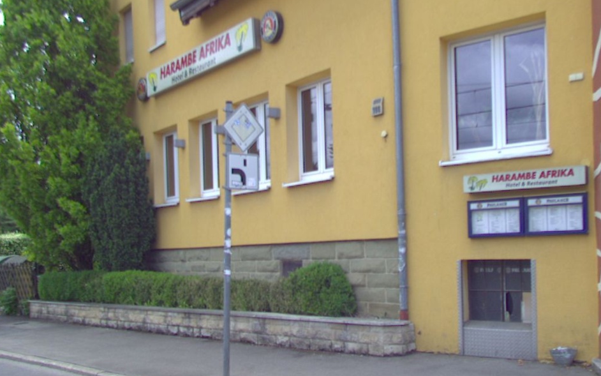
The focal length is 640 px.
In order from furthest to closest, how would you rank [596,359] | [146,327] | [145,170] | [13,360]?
[145,170] → [146,327] → [13,360] → [596,359]

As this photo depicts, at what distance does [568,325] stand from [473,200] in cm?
180

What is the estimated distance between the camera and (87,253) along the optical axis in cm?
1454

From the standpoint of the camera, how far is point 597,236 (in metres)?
7.17

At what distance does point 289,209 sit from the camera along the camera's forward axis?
34.0 ft

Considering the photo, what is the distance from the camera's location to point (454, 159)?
8.14 m

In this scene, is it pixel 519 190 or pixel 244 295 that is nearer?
pixel 519 190

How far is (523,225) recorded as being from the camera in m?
7.60

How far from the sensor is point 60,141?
1376cm

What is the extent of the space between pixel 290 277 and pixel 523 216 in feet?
12.1

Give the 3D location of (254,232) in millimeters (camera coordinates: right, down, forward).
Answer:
(-799, 769, 11117)

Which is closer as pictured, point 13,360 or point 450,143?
point 450,143

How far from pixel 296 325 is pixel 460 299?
8.04 feet

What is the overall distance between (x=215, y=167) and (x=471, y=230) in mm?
6156

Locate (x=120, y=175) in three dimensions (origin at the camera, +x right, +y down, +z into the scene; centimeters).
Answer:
(-376, -25, 1332)

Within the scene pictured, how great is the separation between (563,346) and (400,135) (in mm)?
3261

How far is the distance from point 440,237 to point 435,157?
1012 mm

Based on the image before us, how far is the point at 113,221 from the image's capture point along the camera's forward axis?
43.5ft

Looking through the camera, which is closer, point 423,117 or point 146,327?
point 423,117

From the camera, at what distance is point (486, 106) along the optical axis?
8.36 meters

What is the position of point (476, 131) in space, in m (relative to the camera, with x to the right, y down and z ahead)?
(2.30, -0.71, 8.52)

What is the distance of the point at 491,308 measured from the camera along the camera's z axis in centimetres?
803

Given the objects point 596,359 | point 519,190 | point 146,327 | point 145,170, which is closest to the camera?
point 596,359
